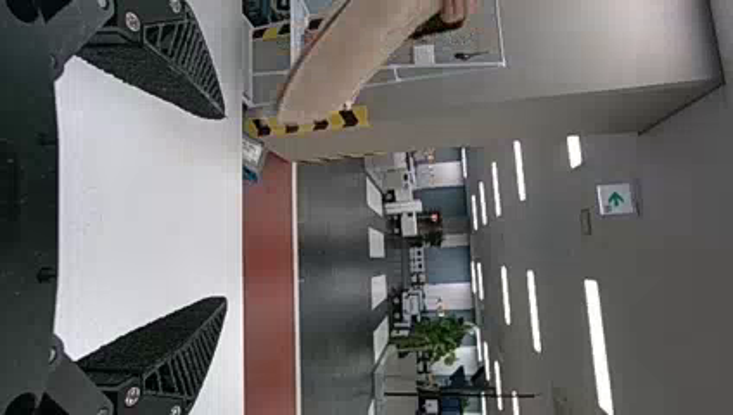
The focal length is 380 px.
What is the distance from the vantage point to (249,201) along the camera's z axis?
252.7cm

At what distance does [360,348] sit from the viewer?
549.0 centimetres

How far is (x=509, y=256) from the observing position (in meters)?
7.918

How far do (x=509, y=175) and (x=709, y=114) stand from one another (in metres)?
5.462

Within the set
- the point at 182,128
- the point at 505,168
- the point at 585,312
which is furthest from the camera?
the point at 505,168

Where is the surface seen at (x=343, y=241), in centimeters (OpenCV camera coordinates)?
(-38.1, 46.6, 497.0)

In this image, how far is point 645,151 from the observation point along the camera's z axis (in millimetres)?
2671

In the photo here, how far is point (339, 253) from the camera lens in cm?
472.3

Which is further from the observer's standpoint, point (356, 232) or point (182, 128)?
point (356, 232)

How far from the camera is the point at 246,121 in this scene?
2.362m

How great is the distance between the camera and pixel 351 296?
16.988 feet

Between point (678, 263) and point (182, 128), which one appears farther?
point (678, 263)

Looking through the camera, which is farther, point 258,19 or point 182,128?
point 258,19

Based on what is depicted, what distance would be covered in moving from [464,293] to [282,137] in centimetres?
1003.0

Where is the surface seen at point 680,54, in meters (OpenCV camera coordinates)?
(1.635, -0.804, 1.975)

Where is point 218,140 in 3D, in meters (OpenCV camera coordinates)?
(-0.255, -0.108, 0.624)

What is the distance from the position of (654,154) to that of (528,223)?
3.707m

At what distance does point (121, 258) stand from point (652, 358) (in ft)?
11.431

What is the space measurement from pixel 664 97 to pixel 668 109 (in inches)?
8.72

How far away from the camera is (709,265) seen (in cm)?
212.2

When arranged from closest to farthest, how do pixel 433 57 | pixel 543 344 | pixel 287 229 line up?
pixel 433 57 < pixel 287 229 < pixel 543 344

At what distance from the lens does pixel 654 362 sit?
107.72 inches

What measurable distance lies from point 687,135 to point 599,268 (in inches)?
67.24
